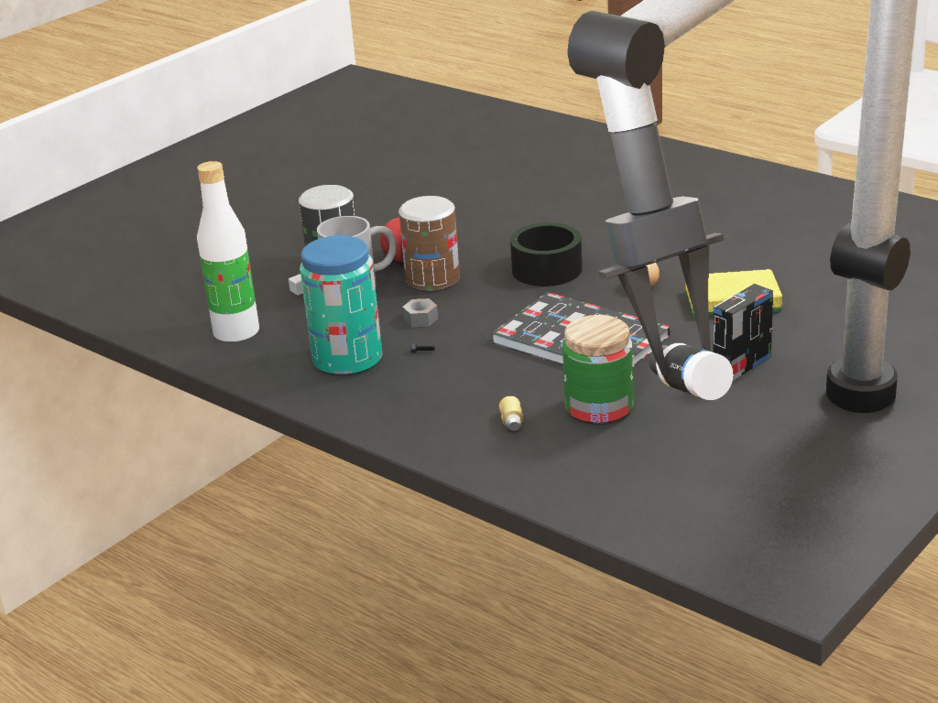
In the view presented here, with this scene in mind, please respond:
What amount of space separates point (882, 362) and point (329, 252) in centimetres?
65.4

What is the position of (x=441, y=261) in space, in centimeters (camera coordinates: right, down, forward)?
(-3.6, -11.9, 208.0)

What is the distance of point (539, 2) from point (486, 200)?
10.010ft

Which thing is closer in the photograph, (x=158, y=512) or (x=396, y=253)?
(x=396, y=253)

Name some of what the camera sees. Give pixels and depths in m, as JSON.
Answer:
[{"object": "bottle", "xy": [694, 371], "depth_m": 1.436}]

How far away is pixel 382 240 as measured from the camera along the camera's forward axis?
216.1 centimetres

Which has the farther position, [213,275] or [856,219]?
[213,275]

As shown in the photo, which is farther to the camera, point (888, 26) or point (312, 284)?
point (312, 284)

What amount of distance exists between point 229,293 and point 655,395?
55.4cm

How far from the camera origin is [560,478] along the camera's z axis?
5.609 ft

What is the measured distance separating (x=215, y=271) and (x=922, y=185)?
92.40 inches

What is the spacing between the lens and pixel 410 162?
8.154 feet

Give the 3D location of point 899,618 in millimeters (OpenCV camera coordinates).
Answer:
(672, 417, 2463)

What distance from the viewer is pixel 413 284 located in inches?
82.83

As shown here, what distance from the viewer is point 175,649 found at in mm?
2514

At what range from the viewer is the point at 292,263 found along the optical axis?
220.5 centimetres

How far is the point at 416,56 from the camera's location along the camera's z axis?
4861mm

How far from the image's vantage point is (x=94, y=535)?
2727 millimetres
